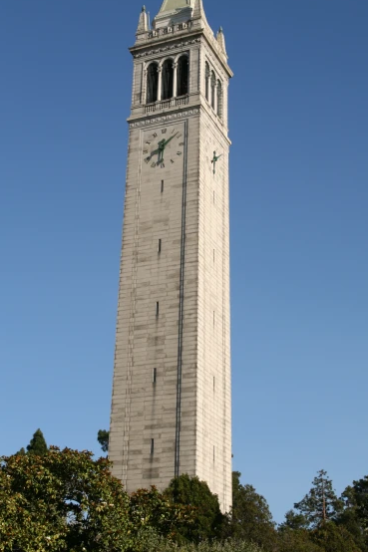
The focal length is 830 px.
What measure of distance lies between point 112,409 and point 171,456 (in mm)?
5415

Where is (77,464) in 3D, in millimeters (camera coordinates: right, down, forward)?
(-4048, 7165, 31587)

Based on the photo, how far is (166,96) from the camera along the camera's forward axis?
63381 millimetres

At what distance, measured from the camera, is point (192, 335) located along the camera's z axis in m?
53.4

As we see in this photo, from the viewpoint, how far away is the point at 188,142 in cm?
5971

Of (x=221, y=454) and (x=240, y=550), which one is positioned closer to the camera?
(x=240, y=550)

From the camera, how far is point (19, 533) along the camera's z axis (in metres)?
28.5

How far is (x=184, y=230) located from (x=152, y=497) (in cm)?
2643

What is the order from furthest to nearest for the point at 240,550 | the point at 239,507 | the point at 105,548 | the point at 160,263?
1. the point at 160,263
2. the point at 239,507
3. the point at 240,550
4. the point at 105,548

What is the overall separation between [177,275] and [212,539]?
59.9ft

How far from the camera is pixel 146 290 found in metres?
56.3

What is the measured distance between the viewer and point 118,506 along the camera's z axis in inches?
1228

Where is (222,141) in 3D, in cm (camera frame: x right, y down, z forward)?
(302, -1044, 6488)

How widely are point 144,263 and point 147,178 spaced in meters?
6.71

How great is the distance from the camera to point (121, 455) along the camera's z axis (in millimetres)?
51817

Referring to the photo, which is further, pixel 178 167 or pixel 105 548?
pixel 178 167

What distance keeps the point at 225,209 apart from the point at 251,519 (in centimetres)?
2452

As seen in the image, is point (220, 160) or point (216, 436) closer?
point (216, 436)

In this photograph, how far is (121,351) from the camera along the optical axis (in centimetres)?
5487

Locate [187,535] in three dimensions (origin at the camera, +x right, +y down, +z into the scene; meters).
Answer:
(0.21, 13.99, 44.99)

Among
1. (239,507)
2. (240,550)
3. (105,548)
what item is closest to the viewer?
(105,548)

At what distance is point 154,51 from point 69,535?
43610 millimetres

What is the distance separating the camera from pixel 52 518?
31521mm
